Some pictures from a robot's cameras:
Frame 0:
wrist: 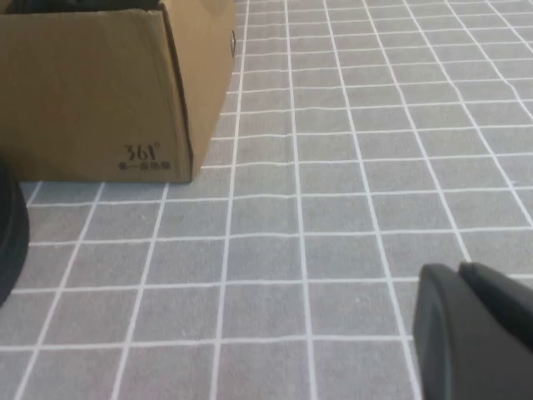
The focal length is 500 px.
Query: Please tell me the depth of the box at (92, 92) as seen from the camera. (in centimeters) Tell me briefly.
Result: Somewhere near 32.0cm.
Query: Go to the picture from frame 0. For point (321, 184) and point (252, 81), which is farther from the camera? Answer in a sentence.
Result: I'd go with point (252, 81).
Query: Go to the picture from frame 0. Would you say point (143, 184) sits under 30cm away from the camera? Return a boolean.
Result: False
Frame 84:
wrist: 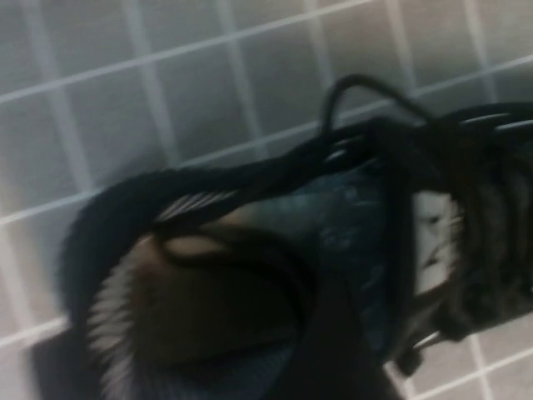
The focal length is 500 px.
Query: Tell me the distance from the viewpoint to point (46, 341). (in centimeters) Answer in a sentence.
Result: Point (46, 341) sits about 21.8cm away.
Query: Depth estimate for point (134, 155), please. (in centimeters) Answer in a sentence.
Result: It's 22.2cm away.
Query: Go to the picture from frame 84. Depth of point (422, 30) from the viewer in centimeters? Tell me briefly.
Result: Roughly 24.4cm.
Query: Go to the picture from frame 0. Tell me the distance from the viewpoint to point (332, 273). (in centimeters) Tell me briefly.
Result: About 29.5cm from the camera.
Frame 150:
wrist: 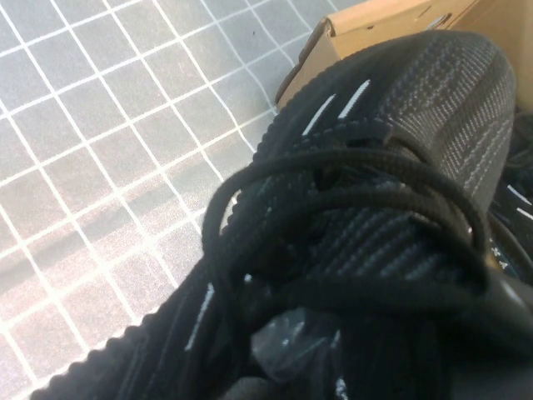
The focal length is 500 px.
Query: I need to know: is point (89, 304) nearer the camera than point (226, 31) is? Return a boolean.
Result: True
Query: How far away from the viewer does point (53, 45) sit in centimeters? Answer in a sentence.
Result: It's 41.5cm away.
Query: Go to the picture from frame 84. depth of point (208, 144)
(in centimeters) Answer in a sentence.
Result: The depth is 22.8cm.
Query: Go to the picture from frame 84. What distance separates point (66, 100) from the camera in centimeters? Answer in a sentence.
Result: It's 21.6cm away.
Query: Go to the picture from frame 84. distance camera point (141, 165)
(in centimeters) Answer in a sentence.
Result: Its depth is about 22.2cm.
